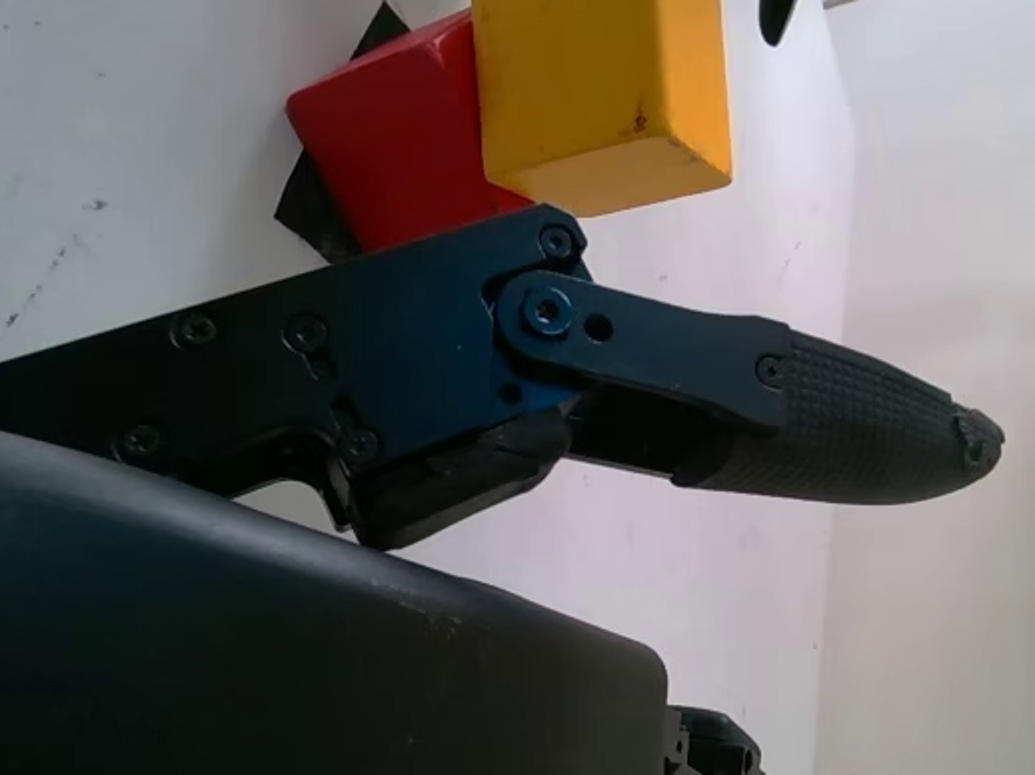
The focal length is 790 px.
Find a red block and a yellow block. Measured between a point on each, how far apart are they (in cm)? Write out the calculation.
Red block: at (388, 126), depth: about 18.2 cm
Yellow block: at (600, 68), depth: about 16.4 cm
Gap in the image plane: about 5.0 cm
Depth gap = 18.2 - 16.4 = 1.8 cm
Distance = sqrt(gap in the image plane^2 + depth gap^2) = sqrt(5.0^2 + 1.8^2) = 5.3 cm
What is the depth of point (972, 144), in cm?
90.7
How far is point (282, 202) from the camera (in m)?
0.188
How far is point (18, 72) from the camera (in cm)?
14.0
